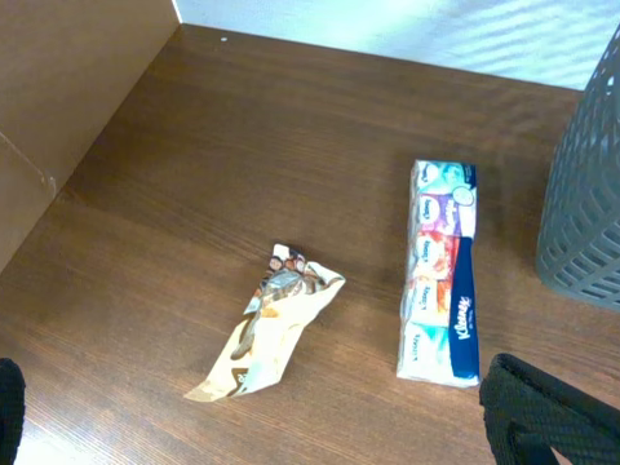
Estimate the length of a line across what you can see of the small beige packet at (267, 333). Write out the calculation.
Real size ≈ 17.6 cm
Endpoints: (231, 395), (311, 261)
Size in the image = √((311 - 231)² + (395 - 261)²) = 156 px
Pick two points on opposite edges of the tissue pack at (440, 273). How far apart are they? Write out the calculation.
Real size ≈ 7.0 cm
Endpoints: (406, 273), (473, 273)
Size in the image = 473 - 406 = 67 px
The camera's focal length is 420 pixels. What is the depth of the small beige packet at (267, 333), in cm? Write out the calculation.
Distance = focal length · real size / size in the image = 420 · 17.6 / 156 = 47.4 cm
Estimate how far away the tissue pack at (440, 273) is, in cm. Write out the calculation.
Distance = focal length · real size / size in the image = 420 · 7.0 / 67 = 43.9 cm
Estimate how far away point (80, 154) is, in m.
0.688
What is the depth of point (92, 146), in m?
0.704
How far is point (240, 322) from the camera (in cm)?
52.9
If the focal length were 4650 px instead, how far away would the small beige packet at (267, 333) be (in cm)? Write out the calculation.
Distance = focal length · real size / size in the image = 4650 · 17.6 / 156 = 524.6 cm
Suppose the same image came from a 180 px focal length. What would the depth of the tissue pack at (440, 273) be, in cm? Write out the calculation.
Distance = focal length · real size / size in the image = 180 · 7.0 / 67 = 18.8 cm
